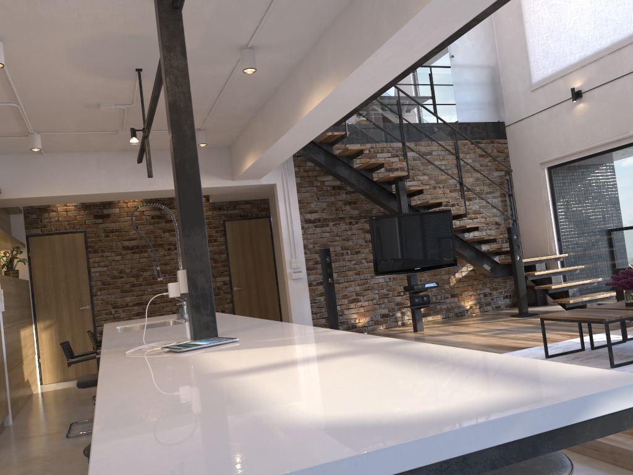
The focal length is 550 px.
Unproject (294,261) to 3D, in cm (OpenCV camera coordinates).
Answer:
(-29, 21, 732)

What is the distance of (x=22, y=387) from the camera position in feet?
20.6

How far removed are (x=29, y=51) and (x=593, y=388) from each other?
4108 mm

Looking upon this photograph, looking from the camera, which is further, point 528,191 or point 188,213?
point 528,191

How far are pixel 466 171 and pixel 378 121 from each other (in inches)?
55.2

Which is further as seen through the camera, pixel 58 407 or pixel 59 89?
pixel 58 407

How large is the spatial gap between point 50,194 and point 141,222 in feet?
6.79

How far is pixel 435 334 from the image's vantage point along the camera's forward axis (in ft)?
21.5

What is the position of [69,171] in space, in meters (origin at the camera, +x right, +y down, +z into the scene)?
(-2.91, -0.87, 6.45)

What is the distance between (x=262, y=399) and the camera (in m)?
1.02

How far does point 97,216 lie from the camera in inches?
321

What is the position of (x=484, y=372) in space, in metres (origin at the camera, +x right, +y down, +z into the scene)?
(0.31, 0.24, 1.02)

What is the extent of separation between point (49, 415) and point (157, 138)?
3178 millimetres

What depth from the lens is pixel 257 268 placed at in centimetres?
896

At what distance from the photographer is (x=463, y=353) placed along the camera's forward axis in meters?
1.24

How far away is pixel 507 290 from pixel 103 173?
608 centimetres

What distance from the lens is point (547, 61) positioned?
25.8 feet

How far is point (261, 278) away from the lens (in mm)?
8963

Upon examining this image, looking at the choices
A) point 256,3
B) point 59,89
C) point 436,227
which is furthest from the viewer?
point 436,227

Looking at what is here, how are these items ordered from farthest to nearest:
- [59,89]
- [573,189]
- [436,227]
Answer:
[573,189] → [436,227] → [59,89]

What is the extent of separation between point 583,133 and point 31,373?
7977 millimetres

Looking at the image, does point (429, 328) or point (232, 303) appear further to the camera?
point (232, 303)

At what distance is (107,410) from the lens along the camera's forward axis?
1082mm
